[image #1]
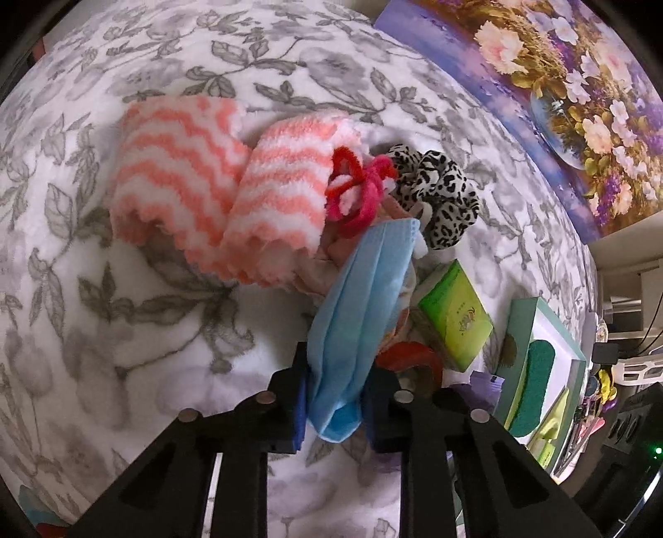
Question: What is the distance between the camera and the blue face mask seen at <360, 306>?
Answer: about 0.090 m

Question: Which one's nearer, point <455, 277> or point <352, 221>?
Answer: point <352, 221>

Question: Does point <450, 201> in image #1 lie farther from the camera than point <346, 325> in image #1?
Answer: yes

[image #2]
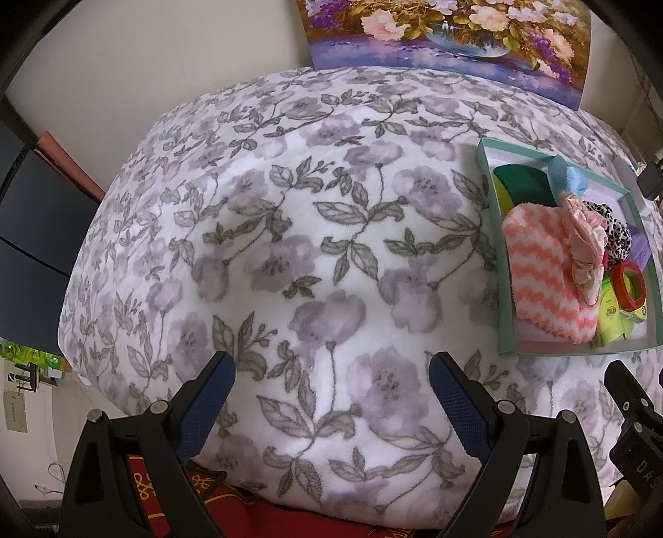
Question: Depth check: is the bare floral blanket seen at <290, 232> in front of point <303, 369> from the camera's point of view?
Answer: no

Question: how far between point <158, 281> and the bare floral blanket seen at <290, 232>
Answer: about 0.184 m

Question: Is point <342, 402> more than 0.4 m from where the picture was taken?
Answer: no

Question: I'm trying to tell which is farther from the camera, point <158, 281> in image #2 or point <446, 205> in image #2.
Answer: point <158, 281> in image #2

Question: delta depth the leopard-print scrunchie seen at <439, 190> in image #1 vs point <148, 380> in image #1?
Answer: about 0.031 m

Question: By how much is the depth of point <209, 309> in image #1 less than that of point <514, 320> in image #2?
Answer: 0.050 m

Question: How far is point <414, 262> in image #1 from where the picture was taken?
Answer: about 0.163 m

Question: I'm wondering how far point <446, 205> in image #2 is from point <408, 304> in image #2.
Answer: about 0.109 m

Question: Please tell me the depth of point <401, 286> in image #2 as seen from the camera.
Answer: about 0.208 m

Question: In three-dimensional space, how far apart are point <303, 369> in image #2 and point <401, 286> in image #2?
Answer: about 0.106 m

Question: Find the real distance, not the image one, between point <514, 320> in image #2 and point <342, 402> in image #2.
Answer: about 0.157 m

